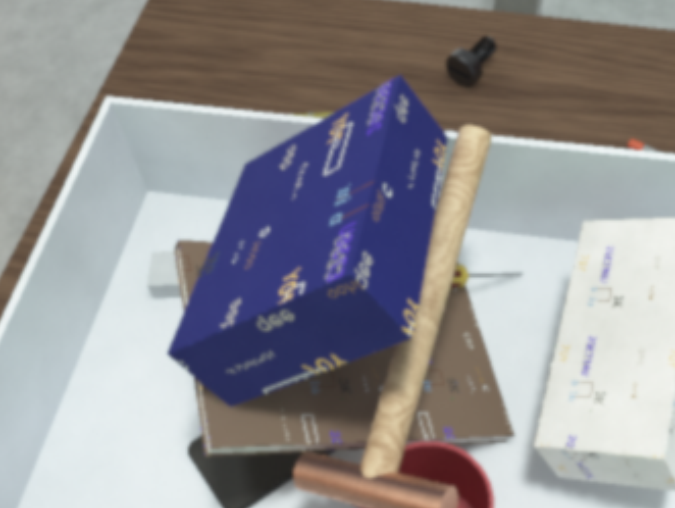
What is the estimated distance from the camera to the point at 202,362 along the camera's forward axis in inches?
22.71

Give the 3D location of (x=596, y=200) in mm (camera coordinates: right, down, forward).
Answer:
(218, -45, 757)

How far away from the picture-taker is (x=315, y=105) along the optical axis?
0.94 m

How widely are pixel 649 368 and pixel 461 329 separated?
0.17m

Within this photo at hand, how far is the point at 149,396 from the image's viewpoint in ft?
2.47

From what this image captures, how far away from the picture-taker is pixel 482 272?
796 millimetres

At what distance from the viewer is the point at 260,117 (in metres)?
0.77

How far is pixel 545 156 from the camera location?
728mm

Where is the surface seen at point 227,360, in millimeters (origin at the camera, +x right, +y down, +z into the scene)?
(-69, 67, 571)

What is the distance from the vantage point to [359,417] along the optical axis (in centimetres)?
64.3

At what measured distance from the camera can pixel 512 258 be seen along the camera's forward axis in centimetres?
80.2

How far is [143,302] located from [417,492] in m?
0.35
